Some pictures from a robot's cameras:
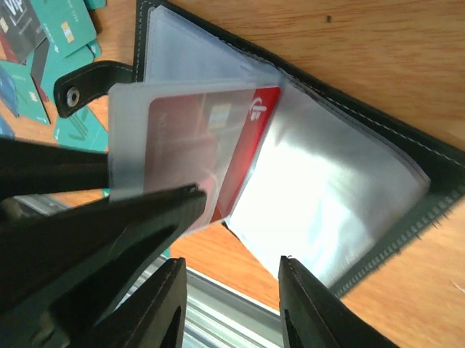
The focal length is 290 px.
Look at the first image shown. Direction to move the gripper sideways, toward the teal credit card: left.
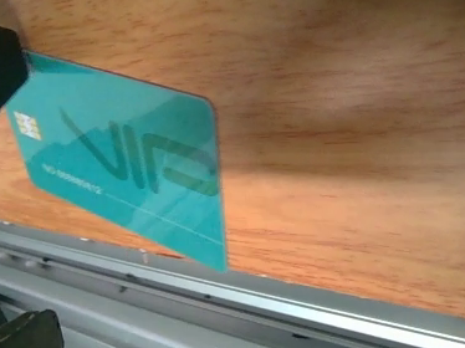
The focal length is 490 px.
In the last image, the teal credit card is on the left.
